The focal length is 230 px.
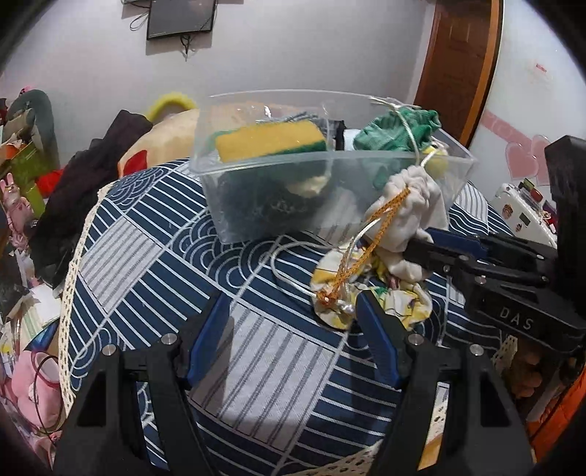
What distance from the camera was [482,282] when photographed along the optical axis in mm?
80

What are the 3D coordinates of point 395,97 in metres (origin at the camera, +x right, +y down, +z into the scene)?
(0.969, -1.322, 1.676)

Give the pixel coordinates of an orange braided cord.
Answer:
[370,249]

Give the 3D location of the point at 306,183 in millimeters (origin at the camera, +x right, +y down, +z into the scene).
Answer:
(8, -33, 138)

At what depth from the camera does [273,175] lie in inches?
4.93

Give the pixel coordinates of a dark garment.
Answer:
[84, 175]

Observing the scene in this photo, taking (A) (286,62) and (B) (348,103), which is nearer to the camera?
(B) (348,103)

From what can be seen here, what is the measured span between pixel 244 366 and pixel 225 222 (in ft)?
0.302

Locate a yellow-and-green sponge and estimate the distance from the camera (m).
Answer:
(271, 141), 0.127 m

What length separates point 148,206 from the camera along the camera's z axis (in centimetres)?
18.0

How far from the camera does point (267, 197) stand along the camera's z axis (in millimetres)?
139

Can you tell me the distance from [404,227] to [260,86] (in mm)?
1520

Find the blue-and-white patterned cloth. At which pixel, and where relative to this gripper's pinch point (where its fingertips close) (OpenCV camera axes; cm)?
(164, 264), offset (-9.5, -1.4, 1.7)

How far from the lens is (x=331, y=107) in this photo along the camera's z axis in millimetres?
244

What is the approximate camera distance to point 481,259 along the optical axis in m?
0.123

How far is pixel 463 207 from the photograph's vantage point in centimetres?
22.6

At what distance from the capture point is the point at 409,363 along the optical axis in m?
0.063

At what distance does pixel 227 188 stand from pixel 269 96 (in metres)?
0.161

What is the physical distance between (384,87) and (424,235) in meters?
2.078

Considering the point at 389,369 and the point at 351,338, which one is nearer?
the point at 389,369

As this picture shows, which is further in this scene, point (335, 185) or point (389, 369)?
point (335, 185)

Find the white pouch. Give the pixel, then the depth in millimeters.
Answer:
[410,212], 128 millimeters
